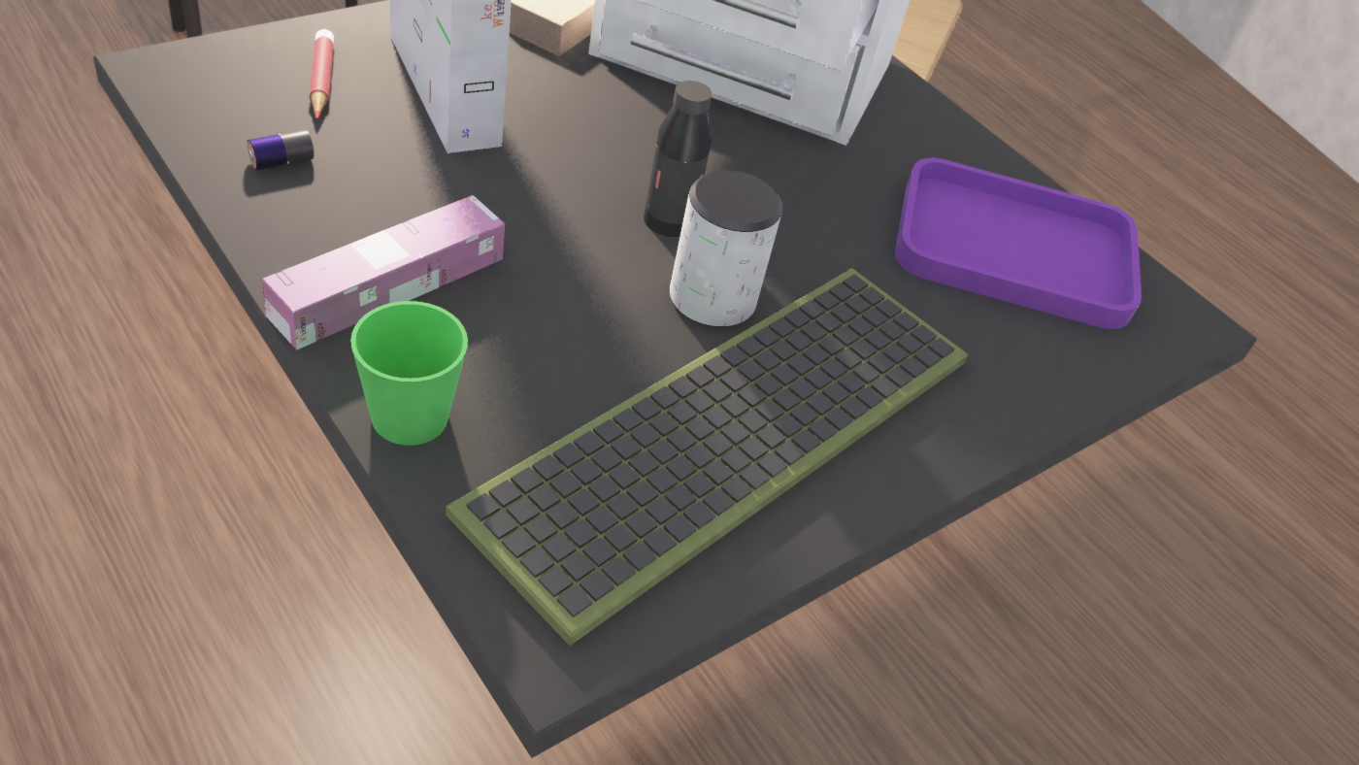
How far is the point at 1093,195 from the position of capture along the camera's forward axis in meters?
2.816

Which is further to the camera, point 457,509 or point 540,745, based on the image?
point 457,509

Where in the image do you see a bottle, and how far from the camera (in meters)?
[679, 157], 1.014 meters

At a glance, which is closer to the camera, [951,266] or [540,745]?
[540,745]

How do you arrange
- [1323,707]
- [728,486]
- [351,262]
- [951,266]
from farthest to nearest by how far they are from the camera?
1. [1323,707]
2. [951,266]
3. [351,262]
4. [728,486]

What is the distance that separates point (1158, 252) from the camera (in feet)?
8.857

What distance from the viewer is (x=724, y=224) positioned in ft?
3.032

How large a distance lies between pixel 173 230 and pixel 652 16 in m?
1.401

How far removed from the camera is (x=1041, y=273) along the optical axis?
1.118 meters

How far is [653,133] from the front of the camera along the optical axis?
3.867ft

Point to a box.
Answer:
(381,270)

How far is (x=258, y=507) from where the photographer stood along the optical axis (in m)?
1.863

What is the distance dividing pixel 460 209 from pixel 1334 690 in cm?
167.7

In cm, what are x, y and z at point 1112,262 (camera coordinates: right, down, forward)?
(40.8, -11.3, 114.7)

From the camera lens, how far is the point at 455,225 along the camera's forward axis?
0.978 m

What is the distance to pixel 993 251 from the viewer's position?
3.704 ft

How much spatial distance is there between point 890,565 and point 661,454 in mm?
1185

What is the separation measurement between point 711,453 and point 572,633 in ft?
0.598

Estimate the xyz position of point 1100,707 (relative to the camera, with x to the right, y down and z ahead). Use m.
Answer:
(0.641, 0.495, 1.854)
